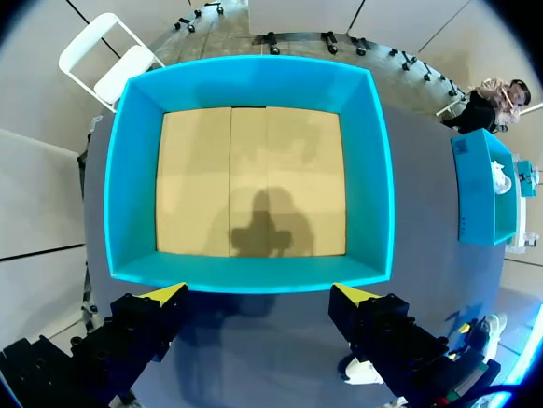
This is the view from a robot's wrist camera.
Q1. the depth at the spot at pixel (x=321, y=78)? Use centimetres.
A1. 25.2

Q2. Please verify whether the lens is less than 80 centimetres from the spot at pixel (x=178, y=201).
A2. yes

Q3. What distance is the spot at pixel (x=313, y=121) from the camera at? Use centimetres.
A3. 35.0

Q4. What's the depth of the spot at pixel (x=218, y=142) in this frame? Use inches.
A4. 13.3

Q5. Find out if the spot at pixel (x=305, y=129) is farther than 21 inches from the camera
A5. no

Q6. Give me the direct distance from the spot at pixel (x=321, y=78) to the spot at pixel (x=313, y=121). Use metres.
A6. 0.104

